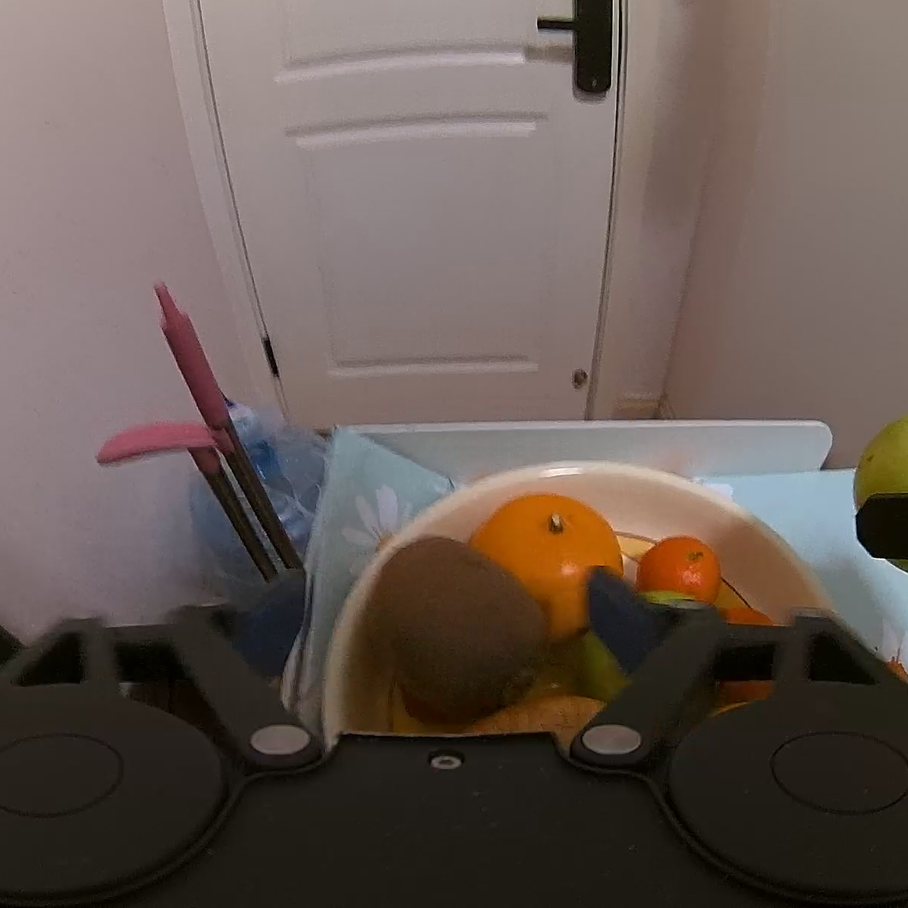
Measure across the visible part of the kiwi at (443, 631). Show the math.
Real span: about 4.6 cm
Edges: (393, 656), (527, 591)
Apparent span = sqrt((527 - 393)^2 + (656 - 591)^2) = 149 px
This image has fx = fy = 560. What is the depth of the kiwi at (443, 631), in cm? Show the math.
Distance = focal length * real span / apparent span = 560 * 4.6 / 149 = 17.3 cm
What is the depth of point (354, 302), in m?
1.19
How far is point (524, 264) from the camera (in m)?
1.12
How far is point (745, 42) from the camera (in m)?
0.65
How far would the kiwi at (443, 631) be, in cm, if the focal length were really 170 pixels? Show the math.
Distance = focal length * real span / apparent span = 170 * 4.6 / 149 = 5.2 cm
